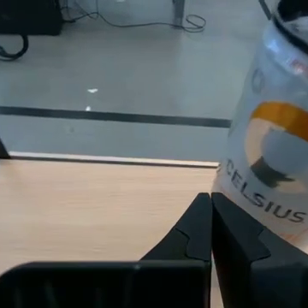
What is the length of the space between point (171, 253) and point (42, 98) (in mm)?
1811

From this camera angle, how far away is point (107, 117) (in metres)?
1.63

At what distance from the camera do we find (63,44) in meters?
2.14

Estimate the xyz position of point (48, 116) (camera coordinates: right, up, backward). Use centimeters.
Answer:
(-57.6, 20.6, -161.6)

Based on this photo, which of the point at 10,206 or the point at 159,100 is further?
the point at 159,100

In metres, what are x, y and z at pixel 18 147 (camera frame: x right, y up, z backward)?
(-0.664, 0.032, -1.461)

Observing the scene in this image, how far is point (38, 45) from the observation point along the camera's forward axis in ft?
6.93

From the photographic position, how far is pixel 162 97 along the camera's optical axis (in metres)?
1.77

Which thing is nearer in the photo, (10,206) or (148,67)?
(10,206)

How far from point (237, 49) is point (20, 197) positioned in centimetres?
234.5

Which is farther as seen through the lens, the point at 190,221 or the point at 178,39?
the point at 178,39

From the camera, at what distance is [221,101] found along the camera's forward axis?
5.763 ft

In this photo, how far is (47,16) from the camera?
2.07 metres

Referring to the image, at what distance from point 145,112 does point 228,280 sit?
1611 millimetres

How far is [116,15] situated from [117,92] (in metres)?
1.11

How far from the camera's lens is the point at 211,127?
5.216 feet

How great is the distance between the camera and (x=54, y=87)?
1.80 m
